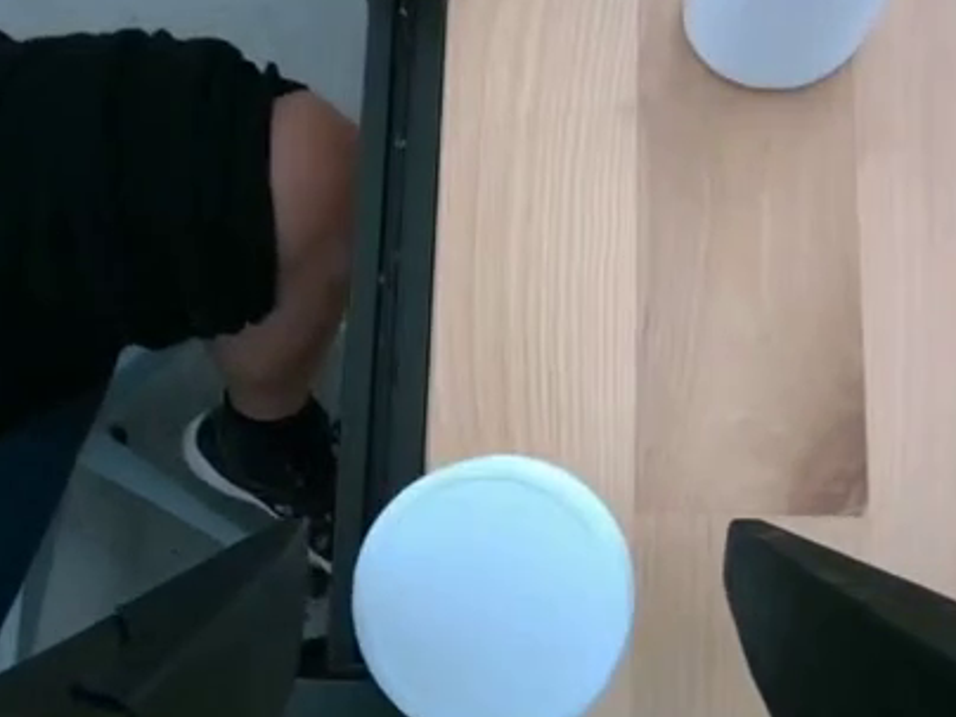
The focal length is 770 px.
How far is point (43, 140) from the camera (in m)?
0.414
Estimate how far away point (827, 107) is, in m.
0.166
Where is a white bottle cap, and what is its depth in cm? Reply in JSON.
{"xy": [491, 583], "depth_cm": 9.7}
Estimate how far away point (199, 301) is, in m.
0.453
